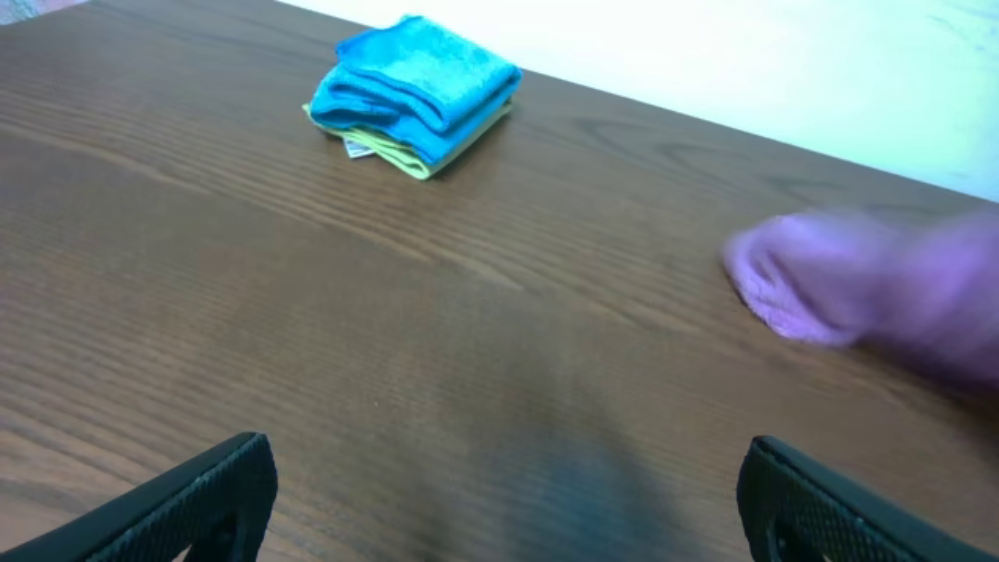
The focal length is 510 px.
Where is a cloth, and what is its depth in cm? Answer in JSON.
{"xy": [417, 85], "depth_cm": 35.2}
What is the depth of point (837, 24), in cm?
49.4
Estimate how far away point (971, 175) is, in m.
0.548
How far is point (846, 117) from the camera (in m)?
0.543
